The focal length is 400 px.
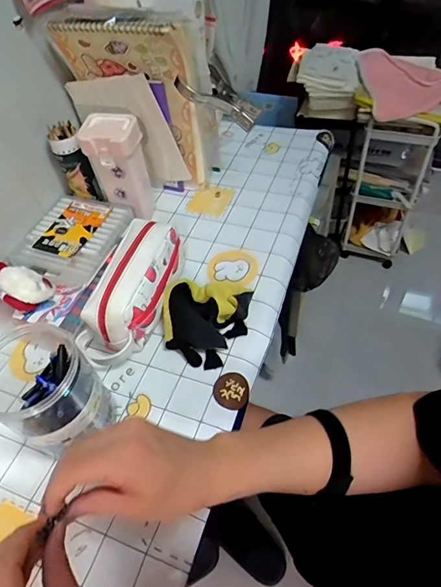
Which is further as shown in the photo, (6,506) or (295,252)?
(295,252)

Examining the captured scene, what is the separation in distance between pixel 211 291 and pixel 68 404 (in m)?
0.242

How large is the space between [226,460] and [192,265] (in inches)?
14.21

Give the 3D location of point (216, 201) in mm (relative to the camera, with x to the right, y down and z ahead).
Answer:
(-8, -180, 781)

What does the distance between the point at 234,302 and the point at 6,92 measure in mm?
436

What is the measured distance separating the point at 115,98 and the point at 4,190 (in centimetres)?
23.4

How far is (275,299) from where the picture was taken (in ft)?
2.026

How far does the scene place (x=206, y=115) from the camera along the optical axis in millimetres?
704

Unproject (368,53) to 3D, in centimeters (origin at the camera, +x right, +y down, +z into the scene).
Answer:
(45.4, -73.7, 123.0)

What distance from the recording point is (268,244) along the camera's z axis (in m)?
0.671

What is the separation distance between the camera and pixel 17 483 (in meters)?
0.467

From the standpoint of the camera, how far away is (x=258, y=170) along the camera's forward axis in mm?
802

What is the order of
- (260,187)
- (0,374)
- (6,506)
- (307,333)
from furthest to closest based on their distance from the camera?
(307,333)
(260,187)
(0,374)
(6,506)

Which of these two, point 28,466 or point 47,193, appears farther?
point 47,193

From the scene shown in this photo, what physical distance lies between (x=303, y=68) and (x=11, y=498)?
4.341ft

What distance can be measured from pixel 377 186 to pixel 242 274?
3.396ft

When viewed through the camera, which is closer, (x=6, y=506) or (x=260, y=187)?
(x=6, y=506)

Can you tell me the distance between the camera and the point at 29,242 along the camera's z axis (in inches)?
25.90

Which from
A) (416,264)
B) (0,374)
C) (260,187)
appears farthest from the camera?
(416,264)

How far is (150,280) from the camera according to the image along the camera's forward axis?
1.770 feet

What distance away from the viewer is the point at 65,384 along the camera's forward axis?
40.9 centimetres

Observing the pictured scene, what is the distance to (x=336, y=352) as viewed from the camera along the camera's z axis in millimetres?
1443

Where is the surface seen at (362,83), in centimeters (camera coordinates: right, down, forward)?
(44.2, -65.6, 125.0)
